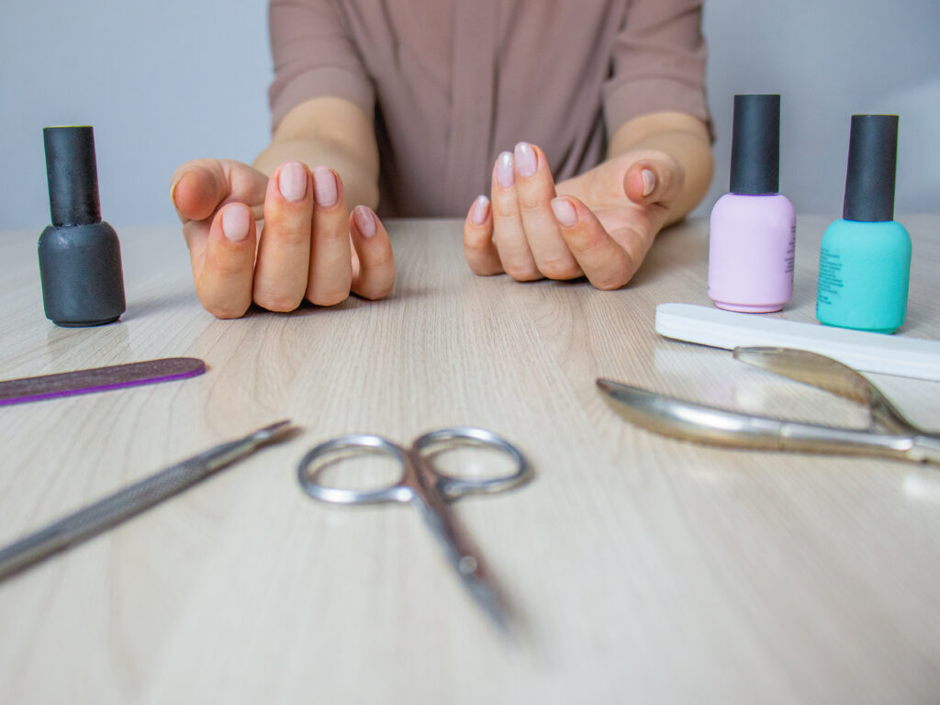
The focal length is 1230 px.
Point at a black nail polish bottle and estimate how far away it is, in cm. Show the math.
Pixel: (77, 237)
Edges: (68, 128), (86, 325)
Apparent span = sqrt((86 - 68)^2 + (325 - 128)^2) = 198 px
Physical span ≈ 6.8 cm
Depth = focal length * physical span / apparent span = 1230 * 6.8 / 198 = 42.2 cm
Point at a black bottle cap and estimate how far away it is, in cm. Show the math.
Pixel: (871, 168)
Edges: (867, 222), (876, 115)
Apparent span = sqrt((876 - 867)^2 + (222 - 115)^2) = 107 px
Physical span ≈ 3.5 cm
Depth = focal length * physical span / apparent span = 1230 * 3.5 / 107 = 40.2 cm
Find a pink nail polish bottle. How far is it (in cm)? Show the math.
Pixel: (753, 218)
Edges: (749, 311), (758, 95)
Apparent span = sqrt((758 - 749)^2 + (311 - 95)^2) = 216 px
Physical span ≈ 7.5 cm
Depth = focal length * physical span / apparent span = 1230 * 7.5 / 216 = 42.7 cm
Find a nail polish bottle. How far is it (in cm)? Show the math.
Pixel: (867, 237)
Edges: (859, 329), (876, 115)
Apparent span = sqrt((876 - 859)^2 + (329 - 115)^2) = 215 px
Physical span ≈ 7.0 cm
Depth = focal length * physical span / apparent span = 1230 * 7.0 / 215 = 40.0 cm
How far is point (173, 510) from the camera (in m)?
0.301
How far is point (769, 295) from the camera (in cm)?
43.4
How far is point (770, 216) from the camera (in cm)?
42.1
